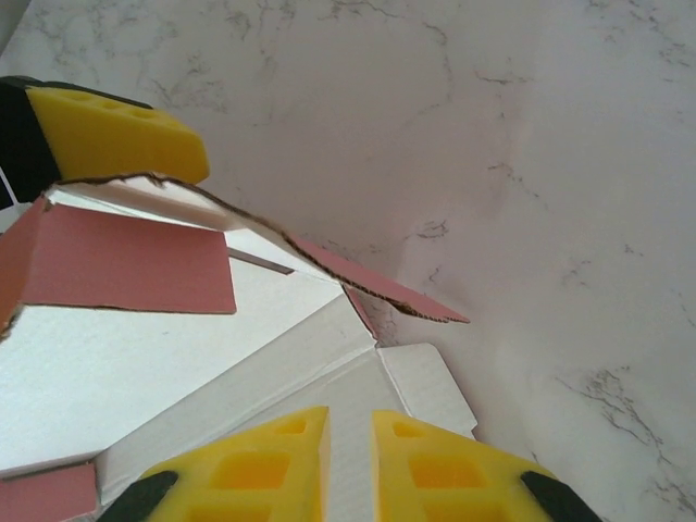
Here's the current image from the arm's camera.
depth to point x=285, y=191 = 22.6 cm
depth to point x=451, y=230 = 18.3 cm
depth to point x=477, y=69 = 19.0 cm
depth to point x=449, y=400 = 17.0 cm
depth to point x=435, y=273 = 18.2 cm
depth to point x=521, y=219 = 17.1 cm
distance from point x=612, y=83 to point x=449, y=400 = 14.0 cm
